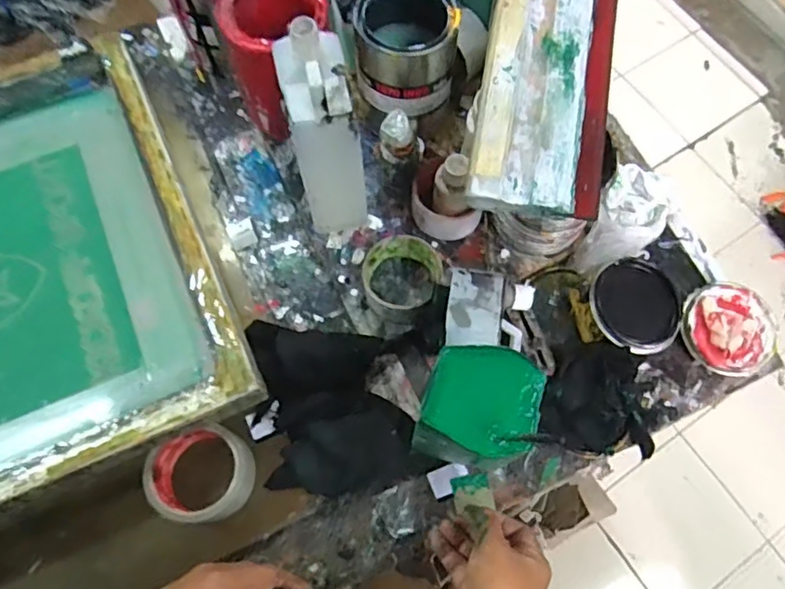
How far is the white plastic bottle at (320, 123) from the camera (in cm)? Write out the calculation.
Edge pixels: (298, 15), (345, 231)
Physical size ≈ 22.0 cm
Size in pixels = √((345 - 298)² + (231 - 15)²) = 221 px
Focal length ≈ 590 px
Distance from the camera = focal length × physical size / size in pixels = 590 × 22.0 / 221 = 58.7 cm
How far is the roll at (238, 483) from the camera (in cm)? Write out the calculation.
Edge pixels: (142, 473), (255, 473)
Physical size ≈ 10.9 cm
Size in pixels = 255 - 142 = 113 px
Distance from the camera = focal length × physical size / size in pixels = 590 × 10.9 / 113 = 56.9 cm
